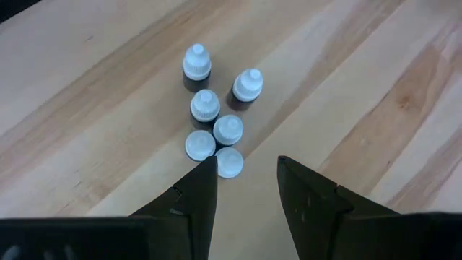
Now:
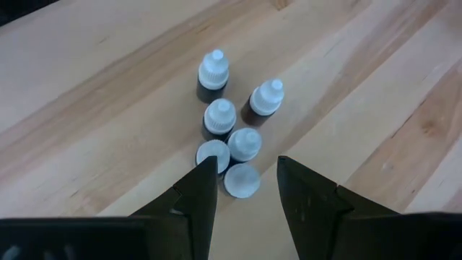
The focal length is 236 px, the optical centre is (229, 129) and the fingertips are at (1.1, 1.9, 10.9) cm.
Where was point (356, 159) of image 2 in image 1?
[336, 136]
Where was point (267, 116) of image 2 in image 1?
[250, 102]
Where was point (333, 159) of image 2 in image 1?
[314, 138]
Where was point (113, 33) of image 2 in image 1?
[98, 31]
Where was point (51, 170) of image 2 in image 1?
[54, 164]
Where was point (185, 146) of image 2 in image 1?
[177, 133]
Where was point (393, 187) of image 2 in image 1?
[371, 160]
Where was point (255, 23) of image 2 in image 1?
[235, 11]
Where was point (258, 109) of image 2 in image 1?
[241, 96]
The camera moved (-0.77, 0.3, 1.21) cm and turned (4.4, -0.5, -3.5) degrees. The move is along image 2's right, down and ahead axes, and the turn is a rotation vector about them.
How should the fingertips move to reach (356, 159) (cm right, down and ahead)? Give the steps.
Match in image 1: (336, 136)
Lens distortion: small
With the camera's turn undone = (336, 136) rotated by (-4.4, 0.5, 3.5) degrees = (338, 161)
Parallax in x = 338 - 356 = -18 px
Pixels from centre = 338 - 229 = 109 px
Depth = (focal length · move right - pixels from centre · move ahead) / parallax = (236 · (-0.77) - 109 · 1.21) / (-18) = (-181.72 - 131.89) / (-18) = -313.61 / (-18) = 17.4 cm
Right of the camera = (x - centre x) · depth / focal length = (356 - 229) · 17.4 / 236 = 9.4 cm
Down from the camera = (y - centre y) · depth / focal length = (159 - 129) · 17.4 / 236 = 2.2 cm
From the fingertips = (right, down, depth) - fingertips = (9.4, 2.2, 17.4) - (1.1, 1.9, 10.9) = (8.3, 0.3, 6.5) cm
Between the fingers? no
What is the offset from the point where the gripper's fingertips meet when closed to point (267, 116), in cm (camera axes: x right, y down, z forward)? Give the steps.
Match in image 1: (250, 102)
Lens distortion: small
With the camera's turn undone = (250, 102) rotated by (-4.4, 0.5, 3.5) degrees = (253, 122)
Parallax in x = 253 - 267 = -14 px
Pixels from centre = 253 - 229 = 24 px
Depth = (focal length · move right - pixels from centre · move ahead) / parallax = (236 · (-0.77) - 24 · 1.21) / (-14) = (-181.72 - 29.04) / (-14) = -210.76 / (-14) = 15.1 cm
Right of the camera = (x - centre x) · depth / focal length = (267 - 229) · 15.1 / 236 = 2.4 cm
Down from the camera = (y - centre y) · depth / focal length = (116 - 129) · 15.1 / 236 = -0.8 cm
From the fingertips = (right, down, depth) - fingertips = (2.4, -0.8, 15.1) - (1.1, 1.9, 10.9) = (1.3, -2.7, 4.2) cm
Between the fingers? no
